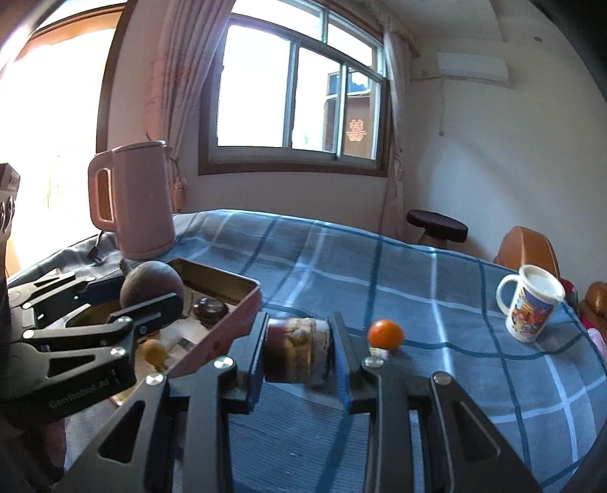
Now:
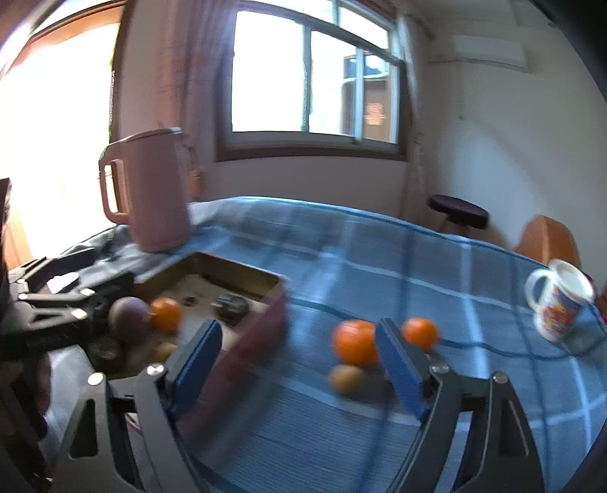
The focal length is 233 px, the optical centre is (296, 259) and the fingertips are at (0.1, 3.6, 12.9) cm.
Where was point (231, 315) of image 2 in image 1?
[209, 315]
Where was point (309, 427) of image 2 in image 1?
[279, 416]
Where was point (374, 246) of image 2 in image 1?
[345, 256]
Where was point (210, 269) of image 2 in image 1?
[191, 276]
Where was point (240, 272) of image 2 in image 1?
[219, 278]
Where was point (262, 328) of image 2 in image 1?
[235, 328]
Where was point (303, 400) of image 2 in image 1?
[274, 392]
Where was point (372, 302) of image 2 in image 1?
[340, 307]
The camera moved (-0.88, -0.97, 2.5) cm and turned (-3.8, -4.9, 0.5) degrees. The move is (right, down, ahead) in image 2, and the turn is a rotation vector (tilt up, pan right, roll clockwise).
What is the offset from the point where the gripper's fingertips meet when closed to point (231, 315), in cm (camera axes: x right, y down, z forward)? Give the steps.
Match in image 1: (209, 315)
Lens distortion: too large to triangulate
Depth by eye ≈ 22.4 cm
Right of the camera ≈ -6.5 cm
Down from the camera ≈ 5.6 cm
Offset = (right, down, depth) - fingertips = (-6.5, 5.6, 22.4) - (0.1, 3.6, 12.9) = (-6.6, 2.0, 9.5) cm
Between the fingers? no
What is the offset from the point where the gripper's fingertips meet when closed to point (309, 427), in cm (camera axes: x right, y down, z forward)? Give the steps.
Match in image 1: (279, 416)
Lens distortion: too large to triangulate
Depth by eye ≈ 14.2 cm
Right of the camera ≈ 1.0 cm
Down from the camera ≈ 12.7 cm
Offset = (right, down, depth) - fingertips = (1.0, 12.7, 14.2) - (0.1, 3.6, 12.9) = (0.9, 9.1, 1.3) cm
Between the fingers? no
